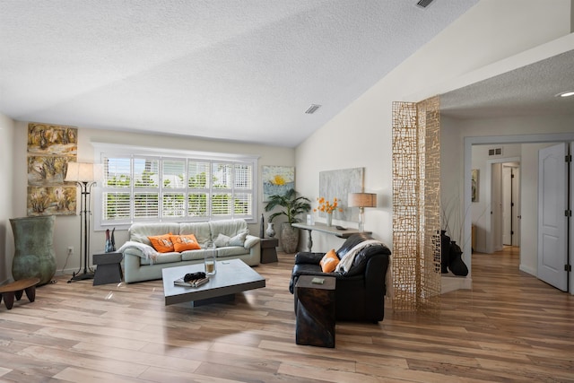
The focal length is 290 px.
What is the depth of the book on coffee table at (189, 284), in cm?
320.3
